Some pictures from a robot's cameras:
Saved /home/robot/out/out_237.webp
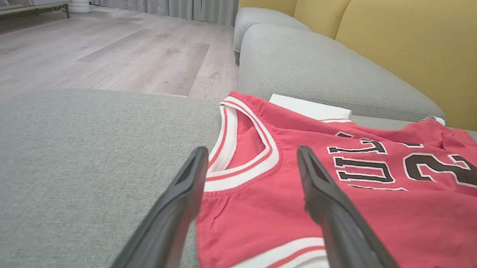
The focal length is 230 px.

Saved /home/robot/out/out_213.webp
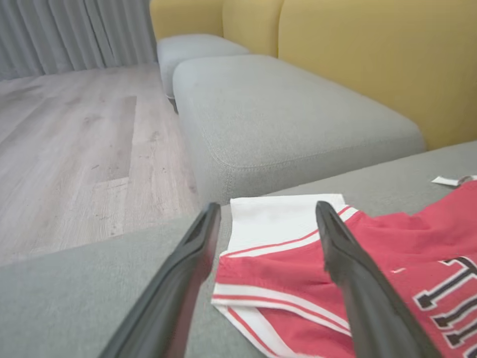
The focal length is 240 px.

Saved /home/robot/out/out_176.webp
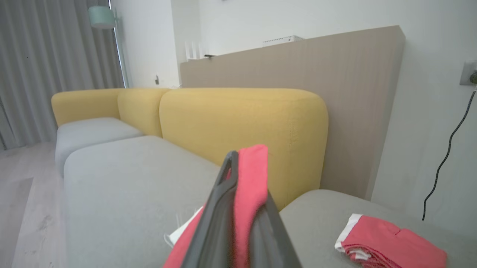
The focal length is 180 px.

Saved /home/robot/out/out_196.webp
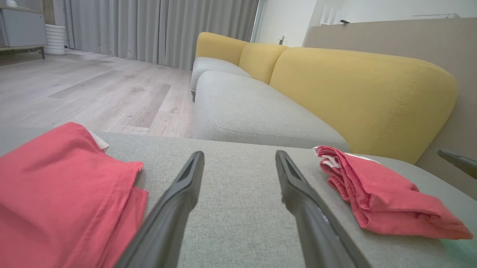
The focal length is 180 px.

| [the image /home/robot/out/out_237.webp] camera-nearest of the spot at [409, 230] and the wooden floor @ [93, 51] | The spot at [409, 230] |
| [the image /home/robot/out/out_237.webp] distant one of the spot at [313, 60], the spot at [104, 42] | The spot at [104, 42] |
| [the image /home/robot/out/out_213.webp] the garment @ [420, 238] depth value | 0.21 m |
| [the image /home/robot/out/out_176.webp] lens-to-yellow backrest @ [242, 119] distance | 0.74 m |
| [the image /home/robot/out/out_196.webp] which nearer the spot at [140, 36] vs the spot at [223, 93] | The spot at [223, 93] |
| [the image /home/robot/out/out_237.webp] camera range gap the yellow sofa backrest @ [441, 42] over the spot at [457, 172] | 0.48 m |
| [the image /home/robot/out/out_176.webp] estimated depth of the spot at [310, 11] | 0.96 m |
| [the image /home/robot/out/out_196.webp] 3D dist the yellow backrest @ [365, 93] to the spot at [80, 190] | 0.87 m |
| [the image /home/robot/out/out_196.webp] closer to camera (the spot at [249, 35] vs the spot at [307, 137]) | The spot at [307, 137] |
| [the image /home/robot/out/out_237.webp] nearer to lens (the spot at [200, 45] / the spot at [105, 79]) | The spot at [105, 79] |
